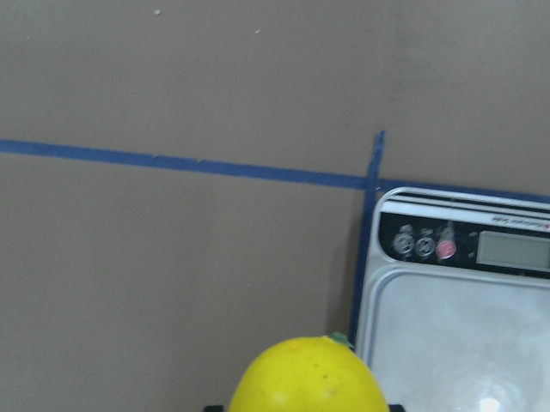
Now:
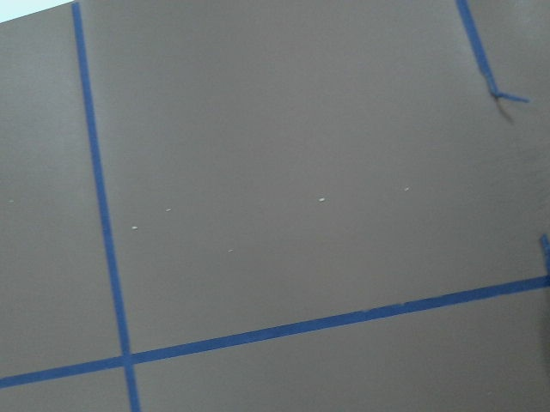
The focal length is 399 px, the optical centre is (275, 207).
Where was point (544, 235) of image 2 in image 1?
[382, 132]
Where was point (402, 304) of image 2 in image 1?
[197, 160]
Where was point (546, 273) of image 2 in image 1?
[365, 174]
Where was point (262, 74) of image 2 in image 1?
out of view
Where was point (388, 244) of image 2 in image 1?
[206, 87]
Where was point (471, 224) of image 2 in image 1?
[308, 94]
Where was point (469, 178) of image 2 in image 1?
[326, 42]
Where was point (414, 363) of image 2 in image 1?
[185, 229]
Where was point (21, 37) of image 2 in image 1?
out of view
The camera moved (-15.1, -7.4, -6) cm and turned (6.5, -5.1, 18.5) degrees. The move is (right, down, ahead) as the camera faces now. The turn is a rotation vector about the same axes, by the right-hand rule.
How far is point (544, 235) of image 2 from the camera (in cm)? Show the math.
Match in image 1: (382, 132)
Lens distortion: small
With the camera's turn undone = (382, 132) rotated by (-6.5, 5.1, -18.5) degrees = (395, 140)
Shift in x = 395 − 544 = -149 px
Pixels from centre = 395 − 275 = 120 px
Depth = (focal length × move right − pixels from centre × move ahead) / shift = (399 × (-15.1) − 120 × (-6)) / (-149) = (-6024.9 − (-720)) / (-149) = -5304.9 / (-149) = 35.6 cm
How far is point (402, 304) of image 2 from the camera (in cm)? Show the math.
Match in image 1: (197, 160)
Lens distortion: small
With the camera's turn undone = (197, 160) rotated by (-6.5, 5.1, -18.5) degrees = (230, 226)
Shift in x = 230 − 402 = -172 px
Pixels from centre = 230 − 275 = -45 px
Depth = (focal length × move right − pixels from centre × move ahead) / shift = (399 × (-15.1) − (-45) × (-6)) / (-172) = (-6024.9 − 270) / (-172) = -6294.9 / (-172) = 36.6 cm
